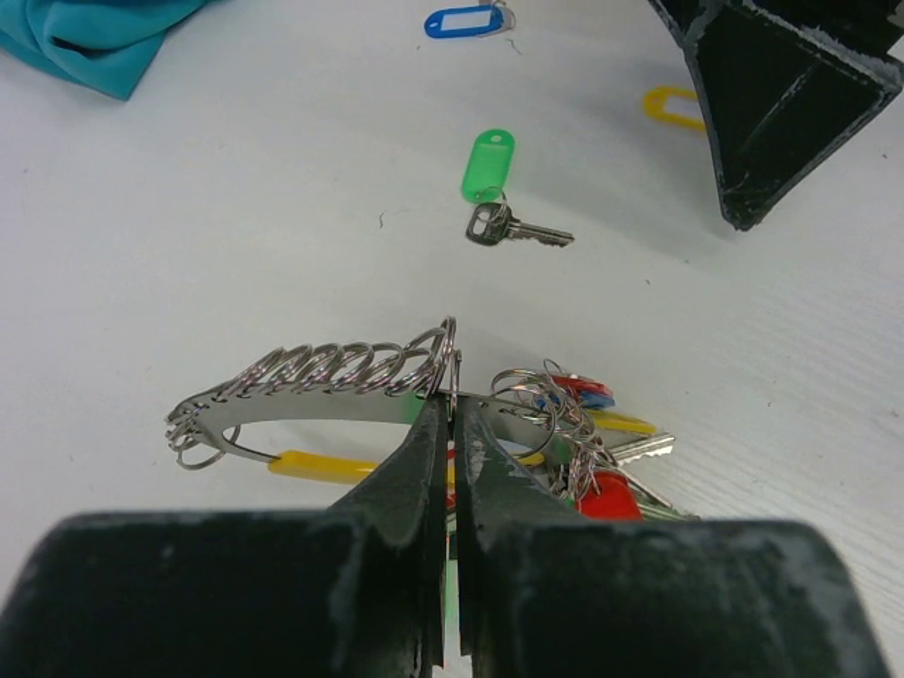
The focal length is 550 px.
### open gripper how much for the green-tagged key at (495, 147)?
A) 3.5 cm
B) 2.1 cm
B

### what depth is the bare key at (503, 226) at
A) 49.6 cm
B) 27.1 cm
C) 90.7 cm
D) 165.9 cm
B

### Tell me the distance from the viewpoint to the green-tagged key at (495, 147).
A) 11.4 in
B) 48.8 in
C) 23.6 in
A

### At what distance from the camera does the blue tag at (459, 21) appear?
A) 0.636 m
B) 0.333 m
B

